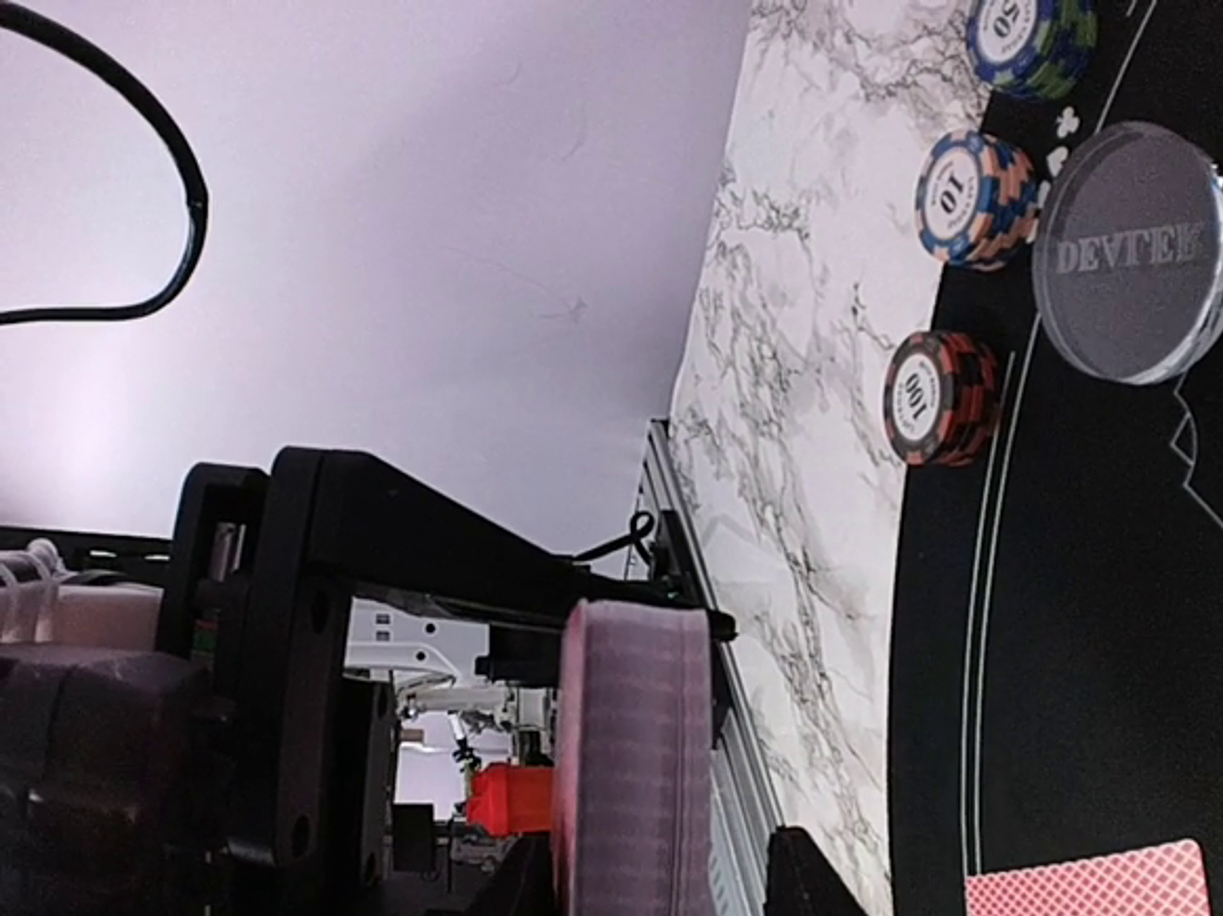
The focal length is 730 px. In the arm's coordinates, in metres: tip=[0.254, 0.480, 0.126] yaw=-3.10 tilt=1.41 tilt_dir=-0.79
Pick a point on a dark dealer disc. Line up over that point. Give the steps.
Dark dealer disc: pixel (1137, 261)
Going straight down, the gripper lands at: (1174, 782)
Gap right in the image ≈ 0.028 m (as if seen from straight overhead; perspective puts the point's pixel left of the landing spot)
Gap up in the image ≈ 0.107 m
Image right, in the arm's axes = (cos(yaw), sin(yaw)) = (cos(-3.10), sin(-3.10)) = (-0.999, -0.042)
Image up, in the arm's axes = (-sin(yaw), cos(yaw)) = (0.042, -0.999)
Move = gap right · image right + gap up · image up = 0.028 · (-0.999, -0.042) + 0.107 · (0.042, -0.999) = (-0.023, -0.108) m
Goal = tip + move = (0.254, 0.480) + (-0.023, -0.108) = (0.231, 0.372) m
Distance to move = √((-0.023)² + (-0.108)²) = 0.110 m
Lined up already (within 0.02 m)? 0.110 ≥ 0.02, so no
